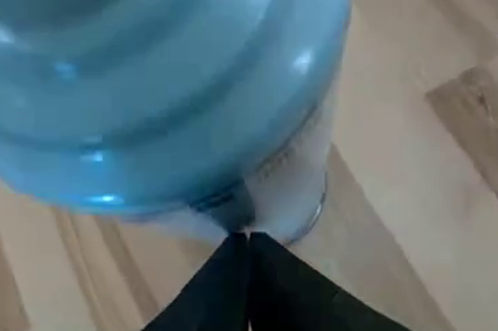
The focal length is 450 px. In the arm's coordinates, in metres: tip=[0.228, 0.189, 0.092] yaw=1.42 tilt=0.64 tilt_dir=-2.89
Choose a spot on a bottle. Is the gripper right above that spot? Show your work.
Bottle: at (145, 68)
Going straight down, the gripper lands at: (293, 265)
Offset right in the picture ≈ -0.002 m
Offset up in the picture ≈ 0.021 m
Picture right, in the arm's axes = (cos(yaw), sin(yaw)) = (cos(1.42), sin(1.42)) = (0.150, 0.989)
Picture up, in the arm's axes = (-sin(yaw), cos(yaw)) = (-0.989, 0.150)
Move = offset right × picture right + offset up × picture up = -0.002 × (0.150, 0.989) + 0.021 × (-0.989, 0.150) = (-0.021, 0.001) m
Goal = tip + move = (0.228, 0.189) + (-0.021, 0.001) = (0.207, 0.190) m
Distance to move = √((-0.021)² + 0.001²) = 0.021 m
Lined up (within 0.02 m)? 0.021 ≥ 0.02, so no
